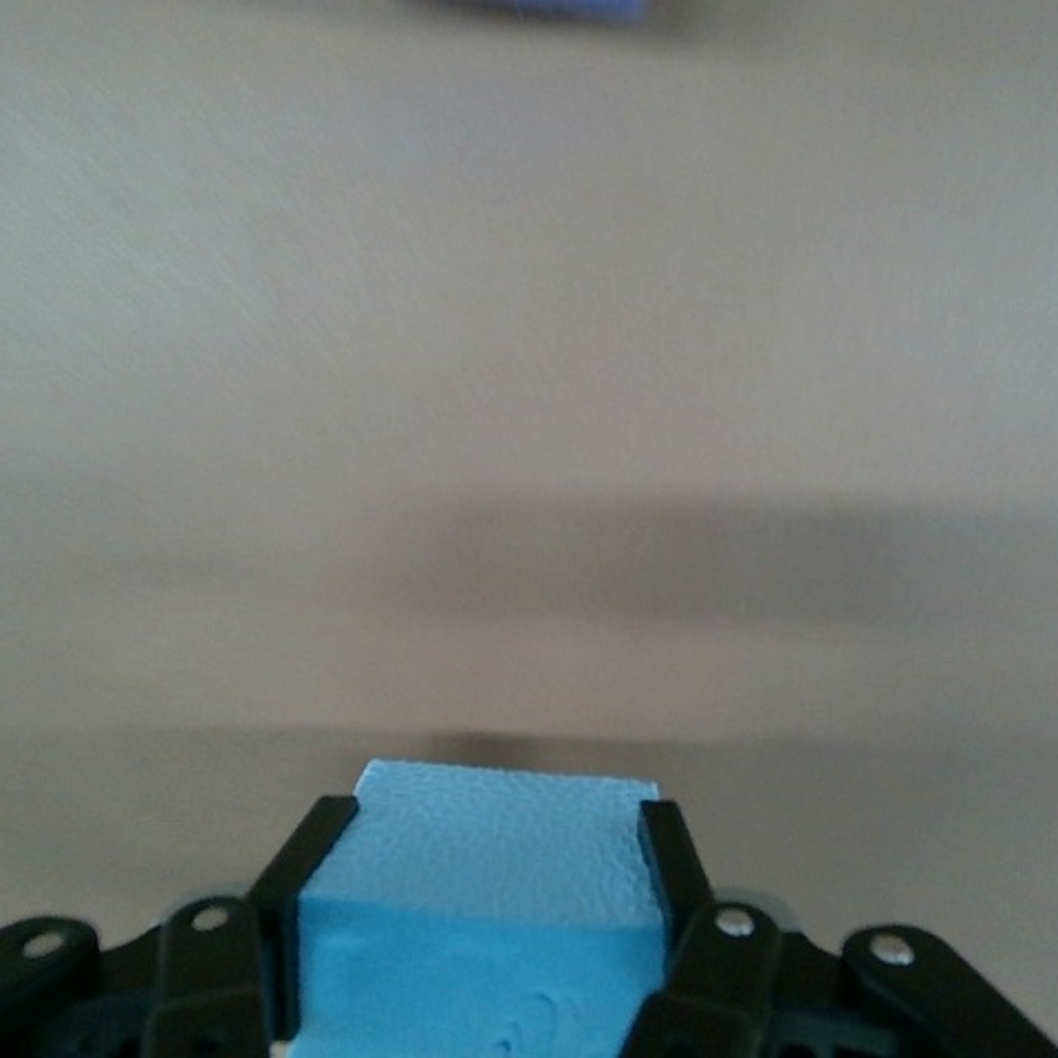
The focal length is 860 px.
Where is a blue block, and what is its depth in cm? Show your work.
Position in the image: (481, 913)
Edges: (300, 909), (657, 909)
Size in pixels = 657 − 300 = 357 px
True size ≈ 5.2 cm
Distance = focal length × true size ÷ size in pixels = 860 × 5.2 ÷ 357 = 12.5 cm
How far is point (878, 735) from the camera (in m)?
0.224
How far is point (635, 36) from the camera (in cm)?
19.2
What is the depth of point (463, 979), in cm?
12.1
